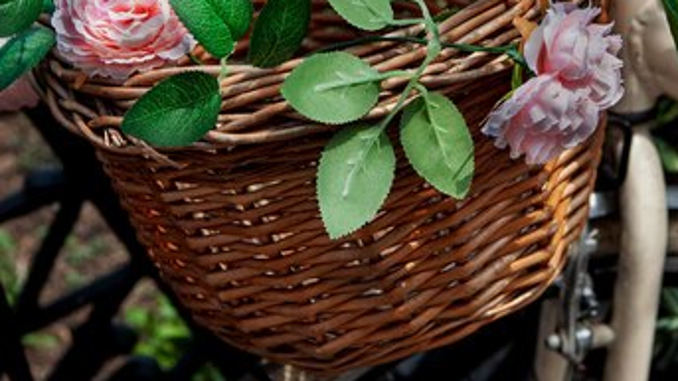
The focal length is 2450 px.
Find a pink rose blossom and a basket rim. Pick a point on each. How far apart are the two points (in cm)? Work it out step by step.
Pink rose blossom: at (560, 85), depth: about 126.3 cm
Basket rim: at (263, 81), depth: about 127.9 cm
Gap in the image plane: about 15.4 cm
Depth gap = 127.9 - 126.3 = 1.6 cm
Straight-line distance = sqrt(gap in the image plane^2 + depth gap^2) = sqrt(15.4^2 + 1.6^2) = 15.5 cm
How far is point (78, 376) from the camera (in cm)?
176.8
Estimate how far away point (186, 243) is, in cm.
132.9
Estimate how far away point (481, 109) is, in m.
1.31
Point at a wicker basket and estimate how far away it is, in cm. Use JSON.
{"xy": [273, 151], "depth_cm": 127.4}
